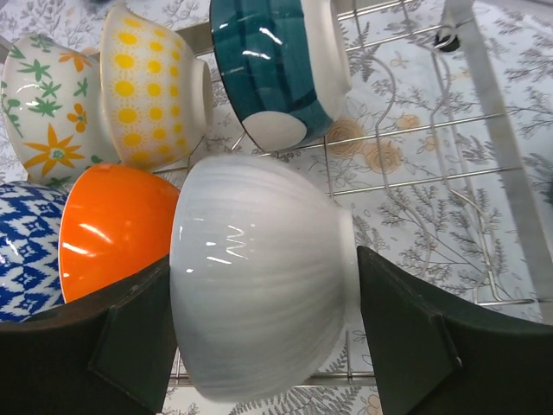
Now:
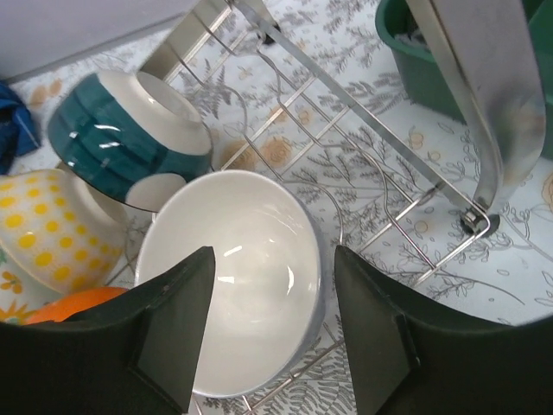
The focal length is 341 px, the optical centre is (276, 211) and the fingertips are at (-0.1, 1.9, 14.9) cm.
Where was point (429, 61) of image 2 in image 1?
out of view
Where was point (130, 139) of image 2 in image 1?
[288, 65]
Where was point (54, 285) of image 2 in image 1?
[119, 147]
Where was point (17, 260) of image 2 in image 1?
[103, 101]
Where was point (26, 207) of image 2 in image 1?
[142, 55]
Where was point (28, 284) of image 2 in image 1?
[91, 127]
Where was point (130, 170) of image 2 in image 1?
[271, 96]
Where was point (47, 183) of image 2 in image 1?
[172, 46]
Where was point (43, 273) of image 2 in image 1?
[118, 129]
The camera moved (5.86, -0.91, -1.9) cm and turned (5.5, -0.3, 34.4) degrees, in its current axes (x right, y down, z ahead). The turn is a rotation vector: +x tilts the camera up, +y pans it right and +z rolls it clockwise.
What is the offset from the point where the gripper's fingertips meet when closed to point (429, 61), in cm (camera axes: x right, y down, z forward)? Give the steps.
Match in image 1: out of view, so can't triangulate
Estimated depth: about 18.8 cm
Right of the camera: about 8.6 cm
Down from the camera: about -8.4 cm
Offset = (right, down, depth) - fingertips = (8.6, -8.4, 18.8) - (-0.1, 1.9, 14.9) = (8.7, -10.3, 3.9) cm
Would closing now pinch that exact spot? no
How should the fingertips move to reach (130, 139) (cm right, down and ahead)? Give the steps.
Match in image 1: (288, 65)
Lens distortion: small
With the camera's turn undone = (288, 65) rotated by (-5.5, 0.3, -34.4) degrees = (217, 118)
Parallax in x = 217 - 130 = 87 px
Pixels from centre = 217 - 276 = -59 px
Depth = (focal length * move right - pixels from centre * move ahead) / parallax = (341 * 5.86 - (-59) * (-1.9)) / 87 = (1998.26 - 112.1) / 87 = 1886.16 / 87 = 21.7 cm
Right of the camera = (x - centre x) * depth / focal length = (130 - 276) * 21.7 / 341 = -9.3 cm
Down from the camera = (y - centre y) * depth / focal length = (139 - 211) * 21.7 / 341 = -4.6 cm
Offset = (right, down, depth) - fingertips = (-9.3, -4.6, 21.7) - (-0.1, 1.9, 14.9) = (-9.2, -6.5, 6.8) cm
Would closing now pinch that exact spot? no
